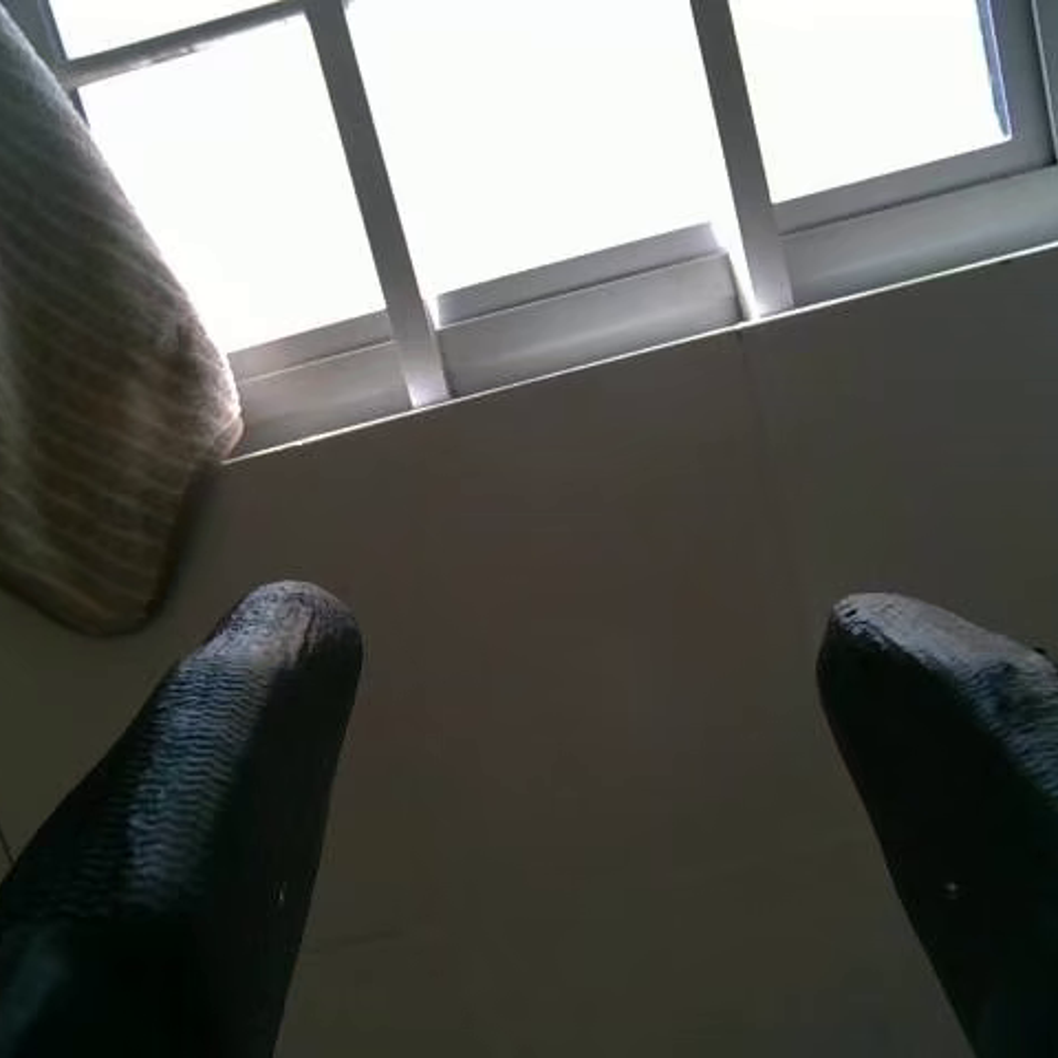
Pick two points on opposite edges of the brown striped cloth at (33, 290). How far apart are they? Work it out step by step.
Real span ≈ 24.4 cm
Edge pixels: (33, 51), (33, 600)
Span in the image = 600 − 51 = 549 px
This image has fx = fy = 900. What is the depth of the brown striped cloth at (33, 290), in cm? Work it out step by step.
Distance = focal length × real span ÷ span in the image = 900 × 24.4 ÷ 549 = 40.0 cm
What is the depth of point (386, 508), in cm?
38.2
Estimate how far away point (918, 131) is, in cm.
44.6
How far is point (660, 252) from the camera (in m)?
0.447
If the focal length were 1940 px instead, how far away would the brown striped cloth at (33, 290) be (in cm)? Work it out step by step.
Distance = focal length × real span ÷ span in the image = 1940 × 24.4 ÷ 549 = 86.2 cm
